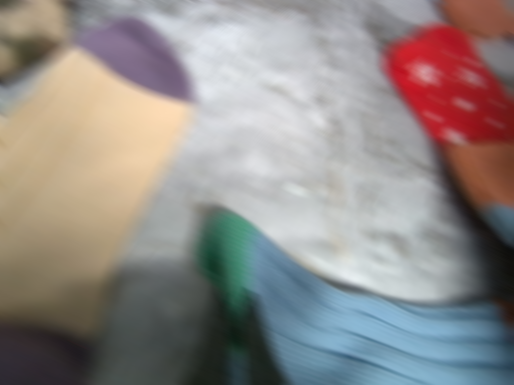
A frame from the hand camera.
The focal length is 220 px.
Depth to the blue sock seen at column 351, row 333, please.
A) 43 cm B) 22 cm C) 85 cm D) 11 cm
D
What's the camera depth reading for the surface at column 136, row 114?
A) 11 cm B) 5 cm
A
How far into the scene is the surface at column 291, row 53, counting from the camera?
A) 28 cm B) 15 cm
B
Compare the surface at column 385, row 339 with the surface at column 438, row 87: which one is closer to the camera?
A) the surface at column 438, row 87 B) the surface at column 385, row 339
B
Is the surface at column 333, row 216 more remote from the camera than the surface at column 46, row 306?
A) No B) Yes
B
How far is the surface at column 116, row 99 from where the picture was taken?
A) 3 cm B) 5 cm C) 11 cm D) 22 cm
C
